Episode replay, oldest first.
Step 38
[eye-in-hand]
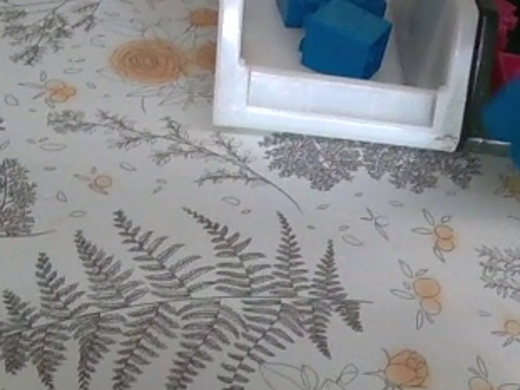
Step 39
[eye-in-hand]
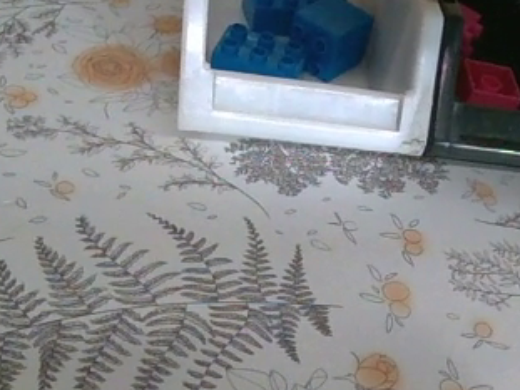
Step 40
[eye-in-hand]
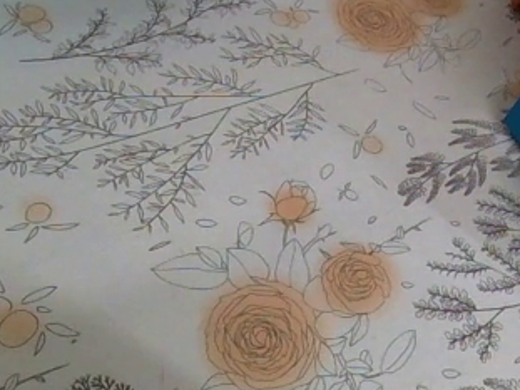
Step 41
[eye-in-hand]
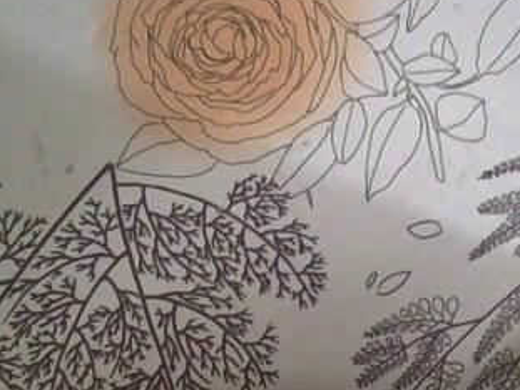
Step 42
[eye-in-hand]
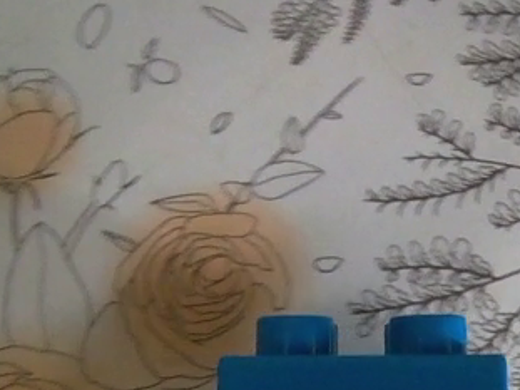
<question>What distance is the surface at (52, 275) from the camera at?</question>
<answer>~10.6 cm.</answer>
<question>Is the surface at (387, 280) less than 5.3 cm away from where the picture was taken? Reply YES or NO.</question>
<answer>NO.</answer>
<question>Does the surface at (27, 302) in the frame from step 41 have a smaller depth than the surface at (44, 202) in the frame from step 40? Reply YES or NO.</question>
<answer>YES.</answer>
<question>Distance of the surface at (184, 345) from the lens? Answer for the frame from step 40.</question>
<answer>~21.9 cm.</answer>
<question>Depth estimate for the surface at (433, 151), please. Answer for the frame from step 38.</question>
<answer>~35.4 cm.</answer>
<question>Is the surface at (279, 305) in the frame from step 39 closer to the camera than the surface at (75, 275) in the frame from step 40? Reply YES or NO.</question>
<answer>NO.</answer>
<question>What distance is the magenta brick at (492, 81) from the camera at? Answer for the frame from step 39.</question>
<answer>~38.0 cm.</answer>
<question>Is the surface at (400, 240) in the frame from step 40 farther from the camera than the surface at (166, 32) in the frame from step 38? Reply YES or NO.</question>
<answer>NO.</answer>
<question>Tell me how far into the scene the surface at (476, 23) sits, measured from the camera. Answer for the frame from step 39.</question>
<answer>~40.8 cm.</answer>
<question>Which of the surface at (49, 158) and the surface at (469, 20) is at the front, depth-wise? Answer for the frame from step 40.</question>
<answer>The surface at (49, 158).</answer>
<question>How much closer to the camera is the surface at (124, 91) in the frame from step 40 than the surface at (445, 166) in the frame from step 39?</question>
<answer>8.4 cm.</answer>
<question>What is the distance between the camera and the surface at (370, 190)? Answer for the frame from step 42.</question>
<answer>~11.0 cm.</answer>
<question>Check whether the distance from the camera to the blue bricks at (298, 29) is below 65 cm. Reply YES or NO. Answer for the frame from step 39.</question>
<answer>YES.</answer>
